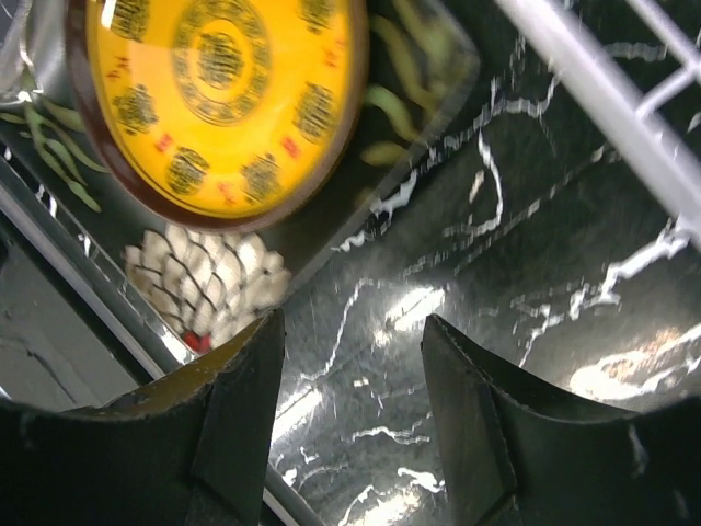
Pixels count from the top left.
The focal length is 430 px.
Prompt: What's the sideways correction so the jaws line up with the dish rack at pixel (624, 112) (centimeters)? Format: JSON Count left as positive.
Response: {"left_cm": -10.1}

Prompt: How far does the hand need to go straight ahead to be even with the dish rack (centimeters)? Format: JSON
Response: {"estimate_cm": 6.2}

